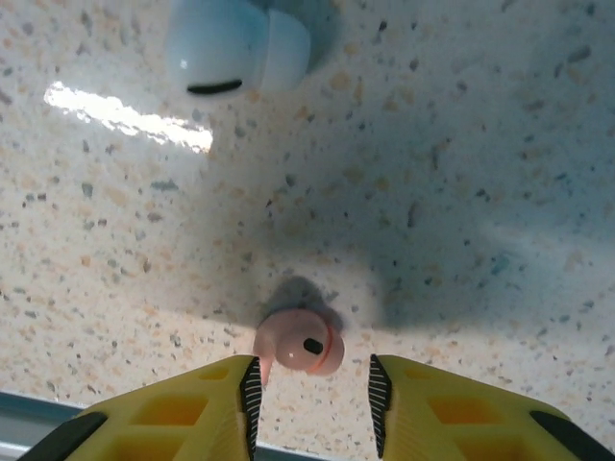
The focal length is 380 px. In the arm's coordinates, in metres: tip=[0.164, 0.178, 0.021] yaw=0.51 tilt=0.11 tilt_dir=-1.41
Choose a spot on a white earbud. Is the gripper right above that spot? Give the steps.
White earbud: pixel (229, 47)
Where the gripper would land: (314, 367)
Offset right in the picture ≈ -0.012 m
Offset up in the picture ≈ 0.073 m
Picture right, in the arm's axes = (cos(yaw), sin(yaw)) = (cos(0.51), sin(0.51)) = (0.873, 0.488)
Picture up, in the arm's axes = (-sin(yaw), cos(yaw)) = (-0.488, 0.873)
Move = offset right * picture right + offset up * picture up = -0.012 * (0.873, 0.488) + 0.073 * (-0.488, 0.873) = (-0.046, 0.058) m
New position = tip + move = (0.164, 0.178) + (-0.046, 0.058) = (0.118, 0.236) m
Length of the move = sqrt((-0.046)^2 + 0.058^2) = 0.074 m
Lined up (within 0.02 m)? 0.074 >= 0.02, so no
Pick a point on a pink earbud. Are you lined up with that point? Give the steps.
Pink earbud: pixel (293, 336)
Where the gripper would land: (314, 367)
Offset right in the picture ≈ -0.005 m
Offset up in the picture ≈ 0.007 m
Picture right, in the arm's axes = (cos(yaw), sin(yaw)) = (cos(0.51), sin(0.51)) = (0.873, 0.488)
Picture up, in the arm's axes = (-sin(yaw), cos(yaw)) = (-0.488, 0.873)
Move = offset right * picture right + offset up * picture up = -0.005 * (0.873, 0.488) + 0.007 * (-0.488, 0.873) = (-0.008, 0.004) m
New position = tip + move = (0.164, 0.178) + (-0.008, 0.004) = (0.156, 0.182) m
Length of the move = sqrt((-0.008)^2 + 0.004^2) = 0.009 m
Lined up (within 0.02 m)? 0.009 < 0.02, so yes
